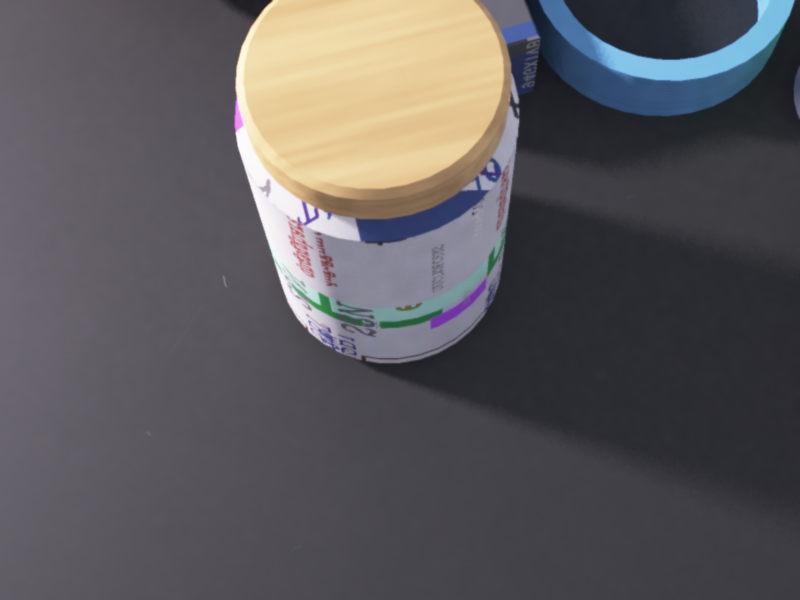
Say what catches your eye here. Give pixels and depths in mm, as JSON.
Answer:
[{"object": "jar", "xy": [381, 165], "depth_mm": 301}]

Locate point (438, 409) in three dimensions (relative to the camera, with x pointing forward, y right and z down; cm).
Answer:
(40.7, 1.2, 3.5)

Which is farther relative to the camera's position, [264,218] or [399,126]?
[264,218]

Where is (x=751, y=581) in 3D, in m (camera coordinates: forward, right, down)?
(0.385, 0.107, 0.086)

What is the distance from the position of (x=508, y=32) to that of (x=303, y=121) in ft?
0.434

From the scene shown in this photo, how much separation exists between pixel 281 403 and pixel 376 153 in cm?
13.2

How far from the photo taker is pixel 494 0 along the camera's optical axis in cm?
42.0

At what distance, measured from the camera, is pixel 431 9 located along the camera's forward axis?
12.44 inches

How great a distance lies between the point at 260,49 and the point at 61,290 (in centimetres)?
15.0

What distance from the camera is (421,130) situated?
30.4 centimetres

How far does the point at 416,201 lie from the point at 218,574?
15.1cm

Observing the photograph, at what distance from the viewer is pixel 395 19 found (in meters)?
0.315

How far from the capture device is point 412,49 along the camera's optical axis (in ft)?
1.023

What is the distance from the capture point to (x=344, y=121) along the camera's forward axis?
1.002ft

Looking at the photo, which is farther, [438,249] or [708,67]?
[708,67]

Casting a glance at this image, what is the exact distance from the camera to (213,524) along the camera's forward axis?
396mm

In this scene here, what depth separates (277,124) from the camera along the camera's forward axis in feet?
1.002
